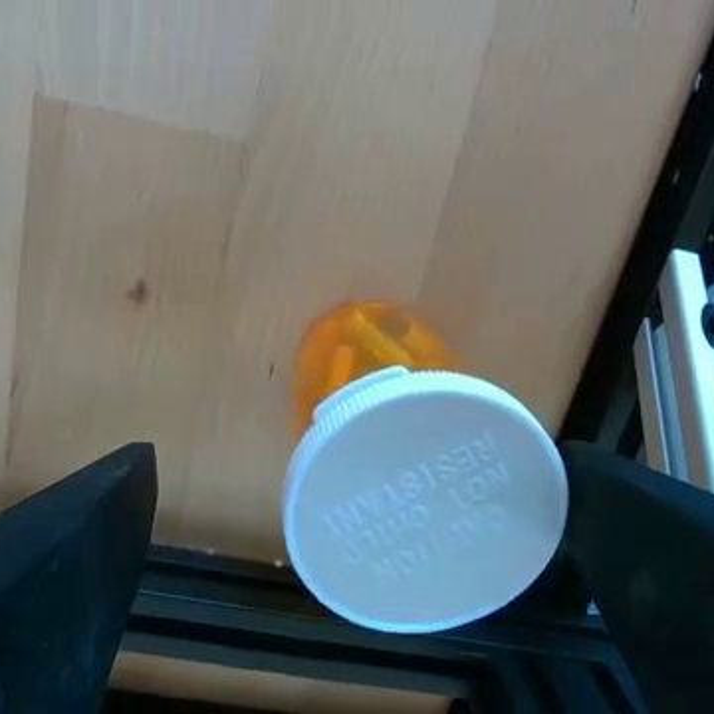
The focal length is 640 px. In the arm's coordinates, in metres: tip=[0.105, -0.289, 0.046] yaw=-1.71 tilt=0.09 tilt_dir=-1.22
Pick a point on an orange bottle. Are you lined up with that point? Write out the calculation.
Orange bottle: pixel (367, 336)
Where the gripper would land: (351, 474)
Error right in the picture ~ 0.013 m
Error up in the picture ~ 0.011 m
Picture right, in the arm's axes = (cos(yaw), sin(yaw)) = (cos(-1.71), sin(-1.71)) = (-0.139, -0.990)
Picture up, in the arm's axes = (-sin(yaw), cos(yaw)) = (0.990, -0.139)
Move = error right * picture right + error up * picture up = 0.013 * (-0.139, -0.990) + 0.011 * (0.990, -0.139) = (0.009, -0.014) m
New position = tip + move = (0.105, -0.289) + (0.009, -0.014) = (0.114, -0.303) m
Length of the move = sqrt(0.009**2 + (-0.014)**2) = 0.017 m
Lined up (within 0.02 m)? 0.017 < 0.02, so yes
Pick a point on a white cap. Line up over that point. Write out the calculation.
White cap: pixel (425, 496)
Where the gripper would land: (351, 474)
Error right in the picture ~ 0.010 m
Error up in the picture ~ 0.002 m
Picture right, in the arm's axes = (cos(yaw), sin(yaw)) = (cos(-1.71), sin(-1.71)) = (-0.139, -0.990)
Picture up, in the arm's axes = (-sin(yaw), cos(yaw)) = (0.990, -0.139)
Move = error right * picture right + error up * picture up = 0.010 * (-0.139, -0.990) + 0.002 * (0.990, -0.139) = (0.001, -0.010) m
New position = tip + move = (0.105, -0.289) + (0.001, -0.010) = (0.106, -0.299) m
Length of the move = sqrt(0.001**2 + (-0.010)**2) = 0.010 m
Already lined up (within 0.02 m)? 0.010 < 0.02, so yes
